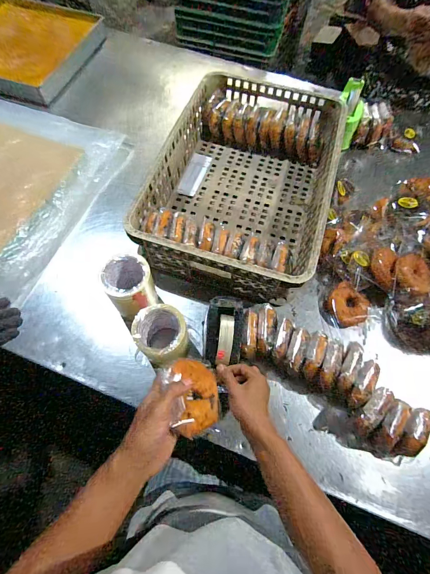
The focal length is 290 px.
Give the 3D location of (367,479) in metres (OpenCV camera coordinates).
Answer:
(0.290, 0.366, 0.555)

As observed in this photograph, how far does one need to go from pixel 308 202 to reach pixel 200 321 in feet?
1.525

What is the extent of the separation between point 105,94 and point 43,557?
1.228 metres

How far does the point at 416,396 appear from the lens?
0.647 metres

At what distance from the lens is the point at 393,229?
698mm

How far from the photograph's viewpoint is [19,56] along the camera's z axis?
3.744 ft

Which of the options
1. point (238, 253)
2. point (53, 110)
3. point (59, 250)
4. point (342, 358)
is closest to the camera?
point (342, 358)

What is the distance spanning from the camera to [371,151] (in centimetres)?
92.9

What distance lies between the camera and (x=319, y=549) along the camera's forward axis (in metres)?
0.366

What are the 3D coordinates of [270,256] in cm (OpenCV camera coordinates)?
(12.5, -6.9, 65.7)

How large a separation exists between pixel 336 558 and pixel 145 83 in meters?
1.344

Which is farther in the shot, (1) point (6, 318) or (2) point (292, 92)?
(2) point (292, 92)

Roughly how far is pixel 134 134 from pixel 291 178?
20.93 inches

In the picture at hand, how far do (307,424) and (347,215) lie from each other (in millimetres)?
528

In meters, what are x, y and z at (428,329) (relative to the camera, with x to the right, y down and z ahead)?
(0.471, 0.093, 0.645)

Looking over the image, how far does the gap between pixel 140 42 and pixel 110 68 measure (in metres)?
0.177

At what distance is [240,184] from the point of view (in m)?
0.853

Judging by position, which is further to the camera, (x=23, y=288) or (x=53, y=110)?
(x=53, y=110)

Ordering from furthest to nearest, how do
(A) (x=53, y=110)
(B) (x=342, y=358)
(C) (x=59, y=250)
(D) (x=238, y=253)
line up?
(A) (x=53, y=110)
(C) (x=59, y=250)
(D) (x=238, y=253)
(B) (x=342, y=358)

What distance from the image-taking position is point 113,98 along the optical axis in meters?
1.037

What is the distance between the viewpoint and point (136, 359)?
642mm

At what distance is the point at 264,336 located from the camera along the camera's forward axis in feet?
1.891
